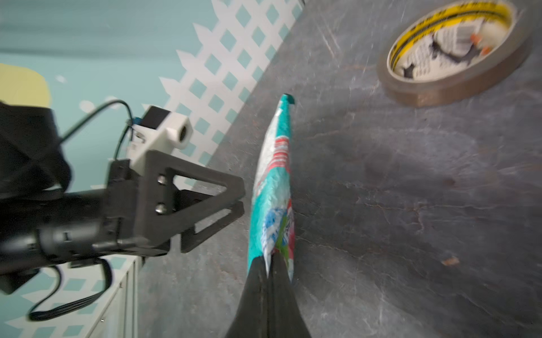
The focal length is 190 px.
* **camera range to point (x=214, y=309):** 23.7 centimetres
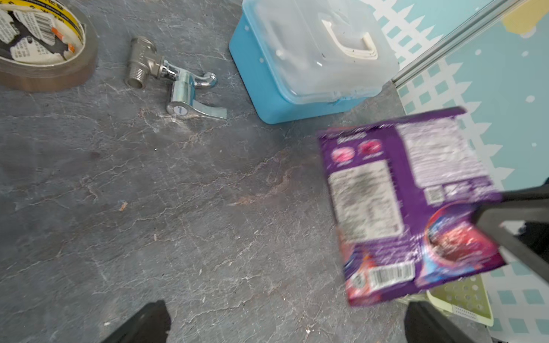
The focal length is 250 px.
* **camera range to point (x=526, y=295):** 56.4 centimetres
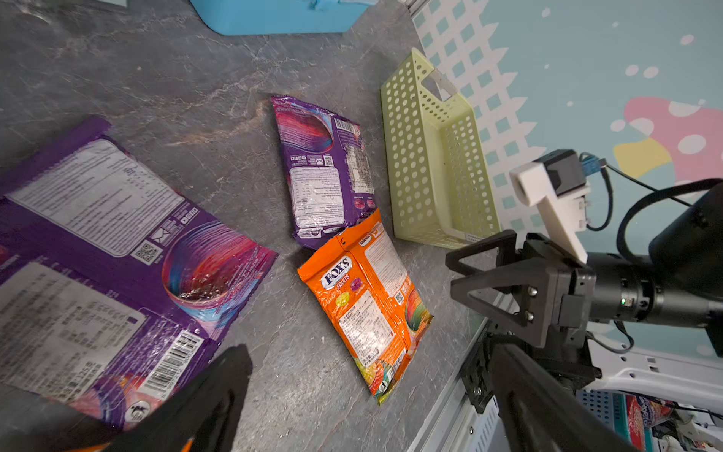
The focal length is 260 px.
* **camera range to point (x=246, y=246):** 22.0 centimetres
